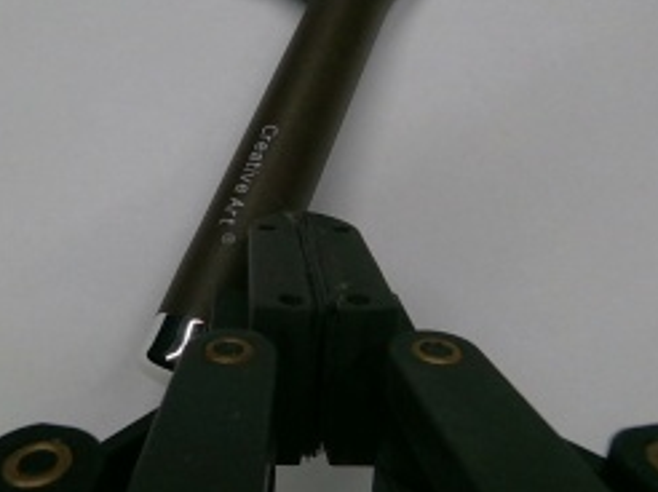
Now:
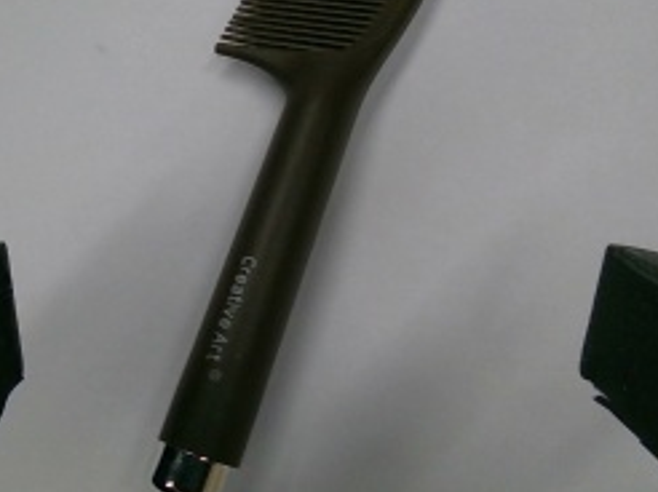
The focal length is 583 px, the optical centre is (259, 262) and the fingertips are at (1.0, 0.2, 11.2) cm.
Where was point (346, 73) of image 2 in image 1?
out of view
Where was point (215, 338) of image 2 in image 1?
[230, 203]
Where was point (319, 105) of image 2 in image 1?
out of view
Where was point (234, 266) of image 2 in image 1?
[253, 137]
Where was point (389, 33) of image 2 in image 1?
out of view
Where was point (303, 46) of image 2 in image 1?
out of view
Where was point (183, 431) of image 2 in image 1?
[187, 298]
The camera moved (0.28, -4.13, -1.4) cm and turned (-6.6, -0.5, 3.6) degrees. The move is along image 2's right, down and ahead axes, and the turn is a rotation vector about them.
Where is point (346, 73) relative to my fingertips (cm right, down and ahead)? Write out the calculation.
Same point in image 1: out of view, so can't triangulate
Estimated depth ≈ 15.0 cm
Right of the camera = (x - centre x) × depth / focal length = (346 - 259) × 15.0 / 583 = 2.2 cm
Down from the camera = (y - centre y) × depth / focal length = (73 - 262) × 15.0 / 583 = -4.9 cm
Offset = (right, down, depth) - fingertips = (2.2, -4.9, 15.0) - (1.0, 0.2, 11.2) = (1.2, -5.1, 3.8) cm
Between the fingers? no
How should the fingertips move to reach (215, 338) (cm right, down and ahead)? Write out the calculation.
Same point in image 1: (230, 203)
Lens distortion: small
Corrected for the turn = (230, 203) rotated by (6.6, 0.5, -3.6) degrees = (229, 136)
Parallax in y = 136 - 338 = -202 px
Pixels from centre = 136 - 262 = -126 px
Depth = (focal length × move down - pixels from centre × move ahead) / parallax = (583 × (-4.13) - (-126) × (-1.4)) / (-202) = (-2407.79 - 176.4) / (-202) = -2584.19 / (-202) = 12.8 cm
Right of the camera = (x - centre x) × depth / focal length = (215 - 259) × 12.8 / 583 = -1.0 cm
Down from the camera = (y - centre y) × depth / focal length = (338 - 262) × 12.8 / 583 = 1.7 cm
Offset = (right, down, depth) - fingertips = (-1.0, 1.7, 12.8) - (1.0, 0.2, 11.2) = (-2.0, 1.5, 1.6) cm
Between the fingers? no
